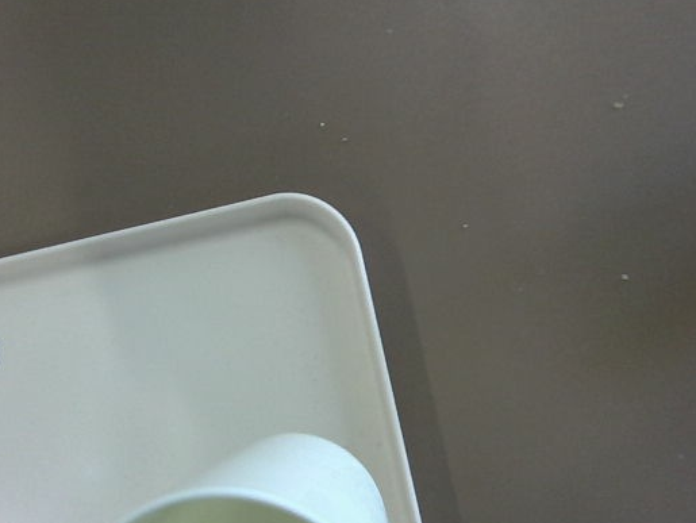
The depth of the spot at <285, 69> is 0.30 m.
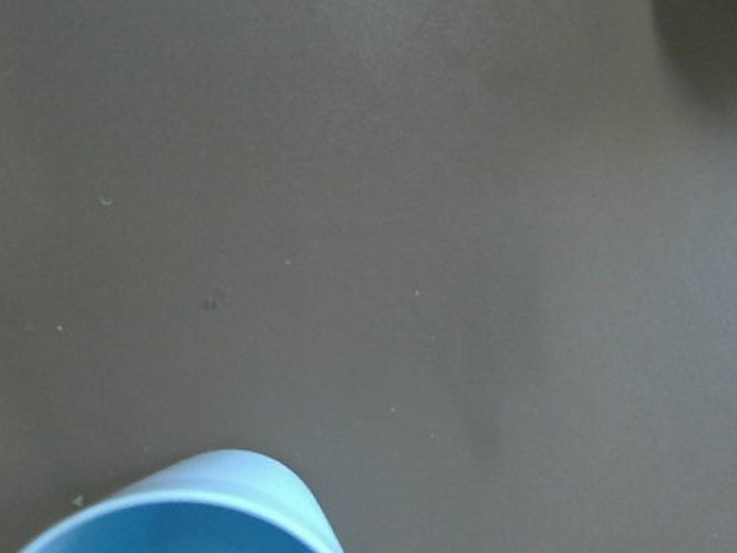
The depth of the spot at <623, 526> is 0.21 m.
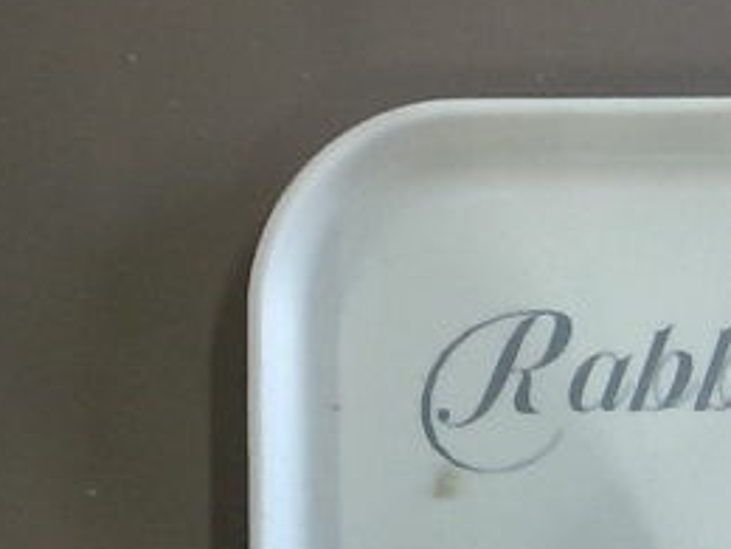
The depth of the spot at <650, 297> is 0.23 m.
